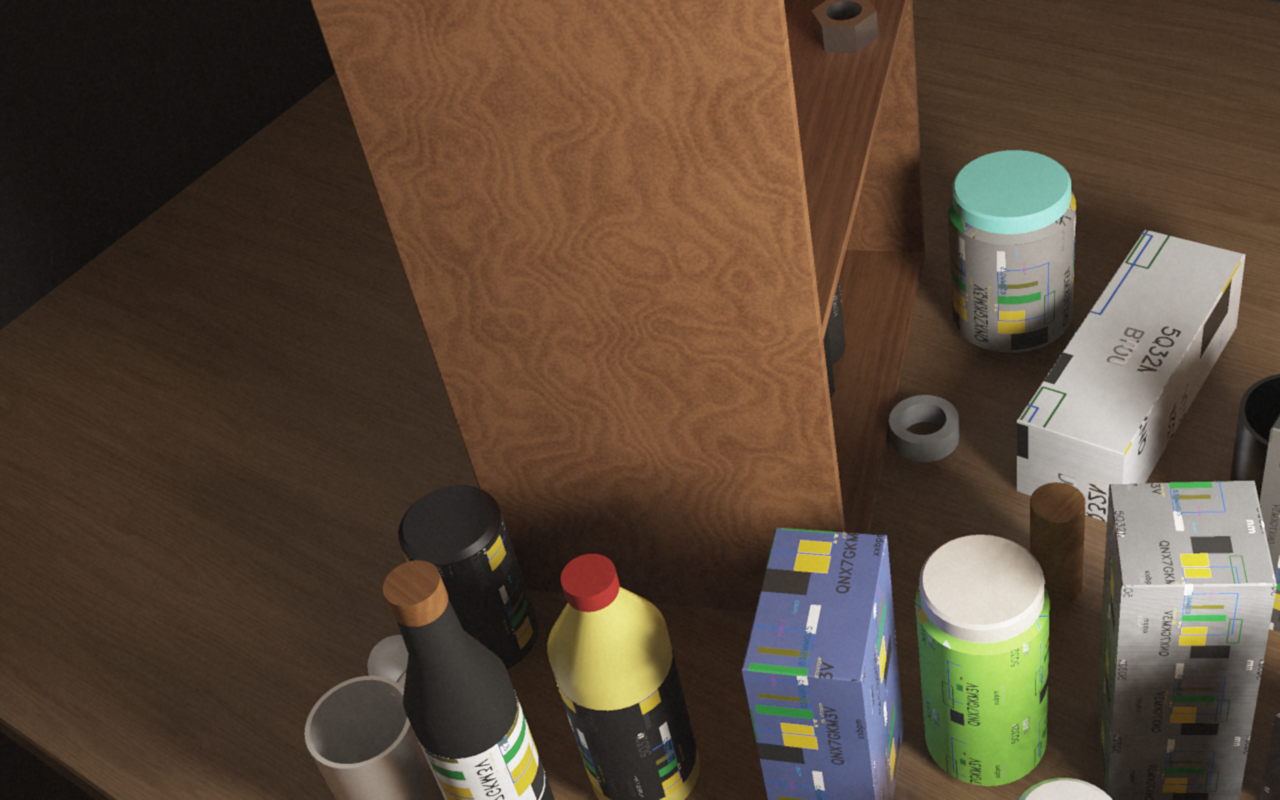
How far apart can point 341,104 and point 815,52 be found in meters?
0.683

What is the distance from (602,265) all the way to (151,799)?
1.555 feet

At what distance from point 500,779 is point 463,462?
0.358 meters

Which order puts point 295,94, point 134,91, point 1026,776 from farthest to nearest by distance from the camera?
point 295,94 → point 134,91 → point 1026,776

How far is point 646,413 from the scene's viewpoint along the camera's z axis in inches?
37.06

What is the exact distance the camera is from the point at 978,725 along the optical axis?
0.886 m

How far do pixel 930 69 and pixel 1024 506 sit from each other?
54.9cm

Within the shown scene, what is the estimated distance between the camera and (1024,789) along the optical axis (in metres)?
0.928

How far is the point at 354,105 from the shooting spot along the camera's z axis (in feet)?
2.719

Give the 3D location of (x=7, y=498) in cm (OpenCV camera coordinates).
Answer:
(-50.4, 7.8, 126.0)

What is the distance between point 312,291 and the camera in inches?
54.68

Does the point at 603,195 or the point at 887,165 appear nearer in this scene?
the point at 603,195

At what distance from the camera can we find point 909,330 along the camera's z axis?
1224 millimetres

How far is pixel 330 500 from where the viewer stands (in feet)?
3.928

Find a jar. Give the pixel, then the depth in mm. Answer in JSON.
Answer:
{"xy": [984, 658], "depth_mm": 842}

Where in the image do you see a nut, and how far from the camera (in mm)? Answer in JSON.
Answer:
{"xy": [845, 25], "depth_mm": 1052}

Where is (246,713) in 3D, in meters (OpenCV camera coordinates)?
(-0.265, 0.211, 1.064)

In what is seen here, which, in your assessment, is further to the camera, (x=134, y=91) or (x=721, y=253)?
(x=134, y=91)

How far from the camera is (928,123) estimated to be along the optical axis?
141.6 cm
